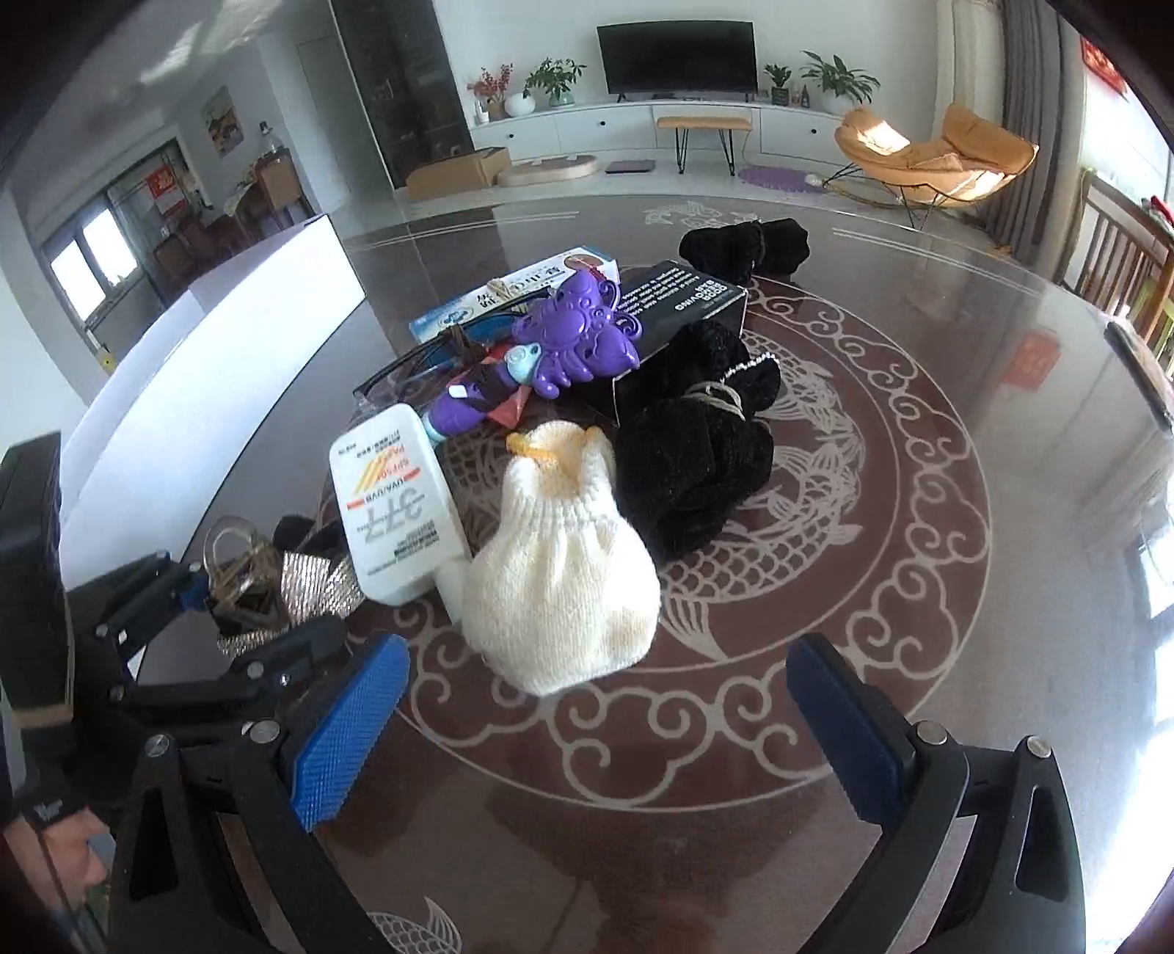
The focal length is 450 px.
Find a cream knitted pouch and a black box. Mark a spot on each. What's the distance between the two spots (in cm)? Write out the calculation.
Cream knitted pouch: pixel (564, 588), depth ~ 14.0 cm
Black box: pixel (670, 296), depth ~ 23.3 cm
Difference across the image ~ 15.2 cm
Depth difference = 23.3 - 14.0 = 9.3 cm
Straight-line distance = sqrt(difference across the image**2 + depth difference**2) = sqrt(15.2**2 + 9.3**2) = 17.8 cm
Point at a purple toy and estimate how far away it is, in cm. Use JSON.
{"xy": [572, 336], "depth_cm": 19.2}
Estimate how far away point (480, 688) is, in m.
0.17
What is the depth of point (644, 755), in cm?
14.4
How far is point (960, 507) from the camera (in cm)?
17.3
